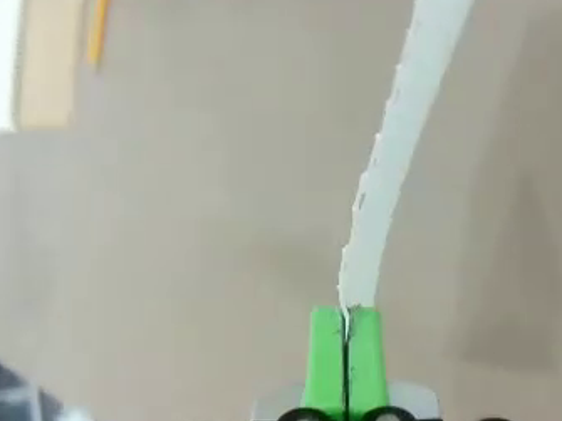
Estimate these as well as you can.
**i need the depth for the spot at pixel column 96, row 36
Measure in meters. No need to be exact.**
0.58 m

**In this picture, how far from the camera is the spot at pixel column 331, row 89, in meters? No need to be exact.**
0.40 m

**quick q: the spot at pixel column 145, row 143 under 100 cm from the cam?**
yes

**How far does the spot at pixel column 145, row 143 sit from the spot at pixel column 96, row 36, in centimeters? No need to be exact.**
14 cm

